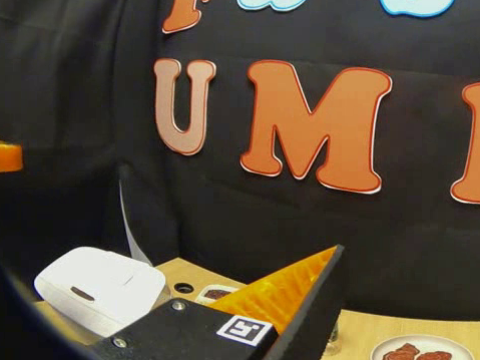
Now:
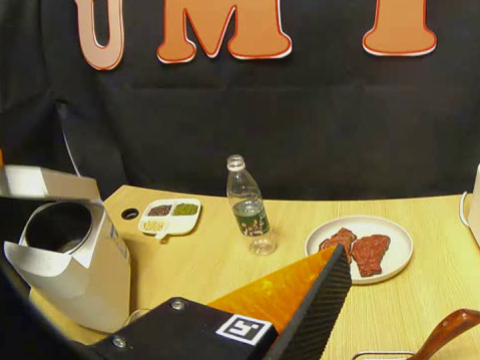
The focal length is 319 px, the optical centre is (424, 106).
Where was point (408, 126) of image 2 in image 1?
out of view
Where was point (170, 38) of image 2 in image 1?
[257, 149]
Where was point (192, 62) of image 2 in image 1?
[277, 178]
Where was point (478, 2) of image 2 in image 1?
out of view
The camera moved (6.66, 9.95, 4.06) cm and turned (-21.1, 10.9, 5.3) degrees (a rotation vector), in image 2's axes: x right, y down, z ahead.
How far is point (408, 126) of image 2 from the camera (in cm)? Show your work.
In image 1: out of view, so can't triangulate
Depth ≈ 75.2 cm
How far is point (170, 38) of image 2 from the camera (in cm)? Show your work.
In image 1: (257, 149)
Lens distortion: too large to triangulate
Depth ≈ 55.8 cm
